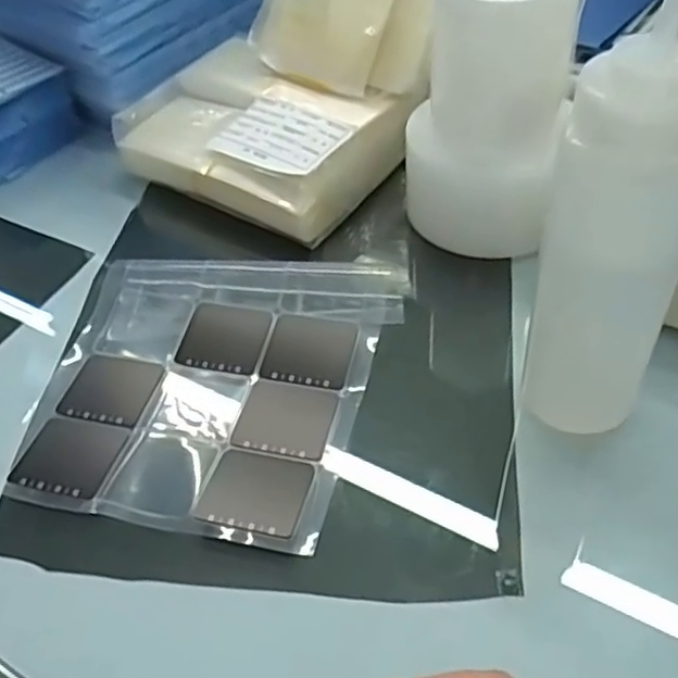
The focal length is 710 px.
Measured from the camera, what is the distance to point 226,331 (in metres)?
0.474

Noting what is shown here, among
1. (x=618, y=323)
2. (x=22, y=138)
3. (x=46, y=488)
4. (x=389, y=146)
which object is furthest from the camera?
(x=22, y=138)

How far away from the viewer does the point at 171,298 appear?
499 millimetres

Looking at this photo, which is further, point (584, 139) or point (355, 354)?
point (355, 354)

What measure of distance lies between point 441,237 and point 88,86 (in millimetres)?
339

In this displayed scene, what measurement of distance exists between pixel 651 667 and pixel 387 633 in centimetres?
26.0

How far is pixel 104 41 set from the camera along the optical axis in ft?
1.915

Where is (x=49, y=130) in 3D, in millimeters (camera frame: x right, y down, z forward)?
(-262, -188, 639)

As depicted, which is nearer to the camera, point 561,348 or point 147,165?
point 561,348

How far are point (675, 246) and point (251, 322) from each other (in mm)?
264

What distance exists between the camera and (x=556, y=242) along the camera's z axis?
33.7cm

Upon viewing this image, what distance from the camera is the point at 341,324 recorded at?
46.8 centimetres

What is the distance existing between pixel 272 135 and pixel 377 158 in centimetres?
8.4

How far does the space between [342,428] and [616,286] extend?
0.574 feet

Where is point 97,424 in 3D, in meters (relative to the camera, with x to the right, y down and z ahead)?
(-0.148, 0.052, 0.433)

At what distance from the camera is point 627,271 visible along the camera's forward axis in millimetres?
328

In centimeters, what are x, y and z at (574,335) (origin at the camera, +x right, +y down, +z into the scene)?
(12.1, -0.2, 36.3)

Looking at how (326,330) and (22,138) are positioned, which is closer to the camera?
(326,330)

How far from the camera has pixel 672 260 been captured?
0.322 m

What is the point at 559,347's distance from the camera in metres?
0.372

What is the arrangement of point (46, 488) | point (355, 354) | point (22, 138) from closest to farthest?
point (46, 488) → point (355, 354) → point (22, 138)

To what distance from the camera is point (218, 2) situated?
26.22 inches

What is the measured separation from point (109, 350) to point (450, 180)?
10.38 inches
